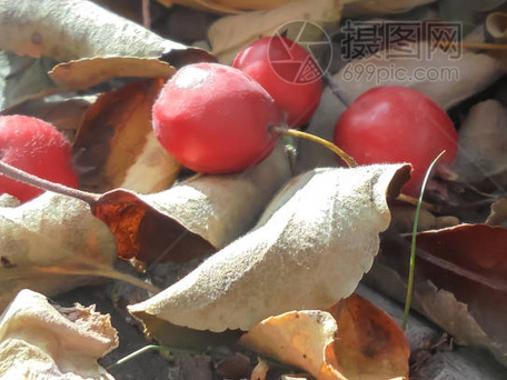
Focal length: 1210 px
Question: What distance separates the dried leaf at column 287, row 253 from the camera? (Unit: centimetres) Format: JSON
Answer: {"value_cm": 19.8}

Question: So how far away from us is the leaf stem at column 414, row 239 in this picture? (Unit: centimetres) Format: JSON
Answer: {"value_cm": 21.1}

